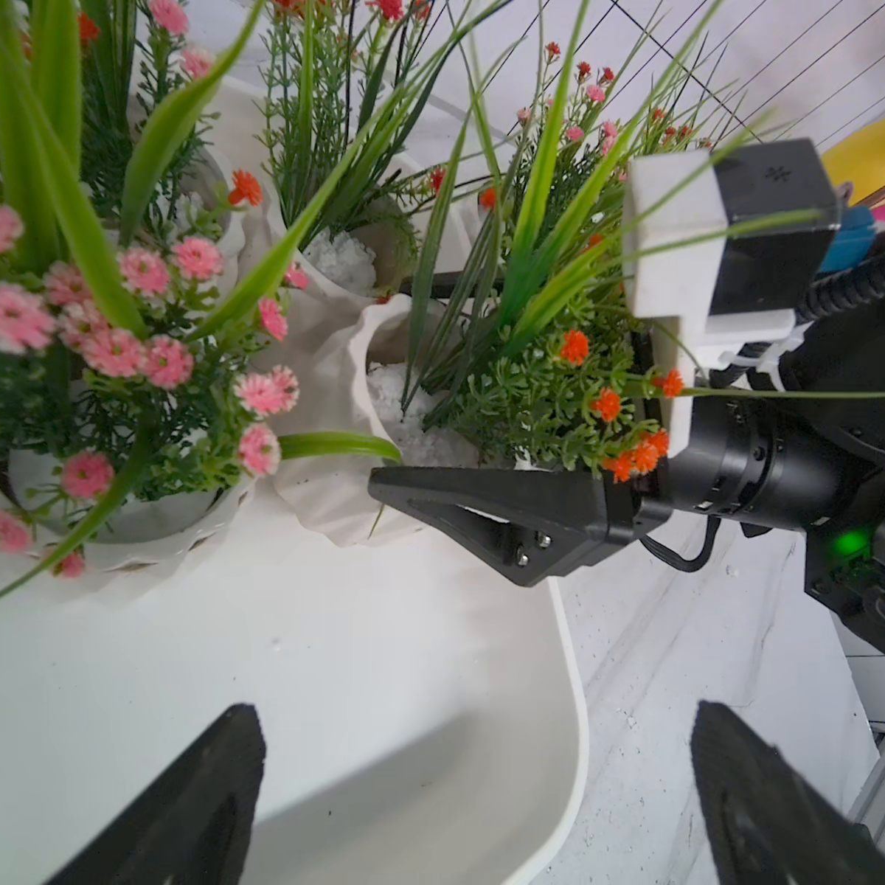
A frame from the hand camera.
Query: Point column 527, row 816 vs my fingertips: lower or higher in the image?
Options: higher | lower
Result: lower
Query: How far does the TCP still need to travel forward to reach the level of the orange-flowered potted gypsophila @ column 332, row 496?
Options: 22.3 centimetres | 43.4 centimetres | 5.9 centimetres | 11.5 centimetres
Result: 11.5 centimetres
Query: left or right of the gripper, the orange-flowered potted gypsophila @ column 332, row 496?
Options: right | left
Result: left
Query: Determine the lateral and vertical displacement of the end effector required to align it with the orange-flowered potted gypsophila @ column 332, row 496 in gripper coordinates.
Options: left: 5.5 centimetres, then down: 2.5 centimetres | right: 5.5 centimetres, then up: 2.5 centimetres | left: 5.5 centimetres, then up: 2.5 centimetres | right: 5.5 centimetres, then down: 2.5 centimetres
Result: left: 5.5 centimetres, then down: 2.5 centimetres
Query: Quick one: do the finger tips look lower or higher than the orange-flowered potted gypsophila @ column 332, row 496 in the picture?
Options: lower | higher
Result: lower
